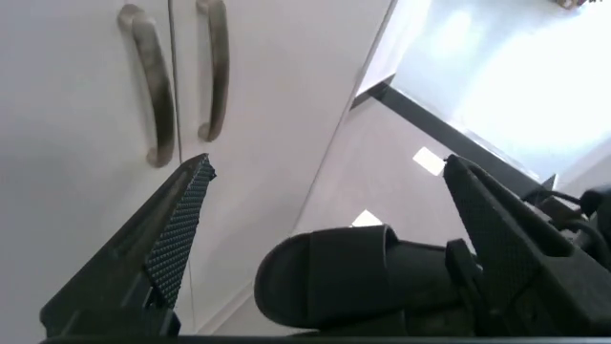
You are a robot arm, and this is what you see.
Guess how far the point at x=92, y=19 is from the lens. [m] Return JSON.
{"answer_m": 0.138}

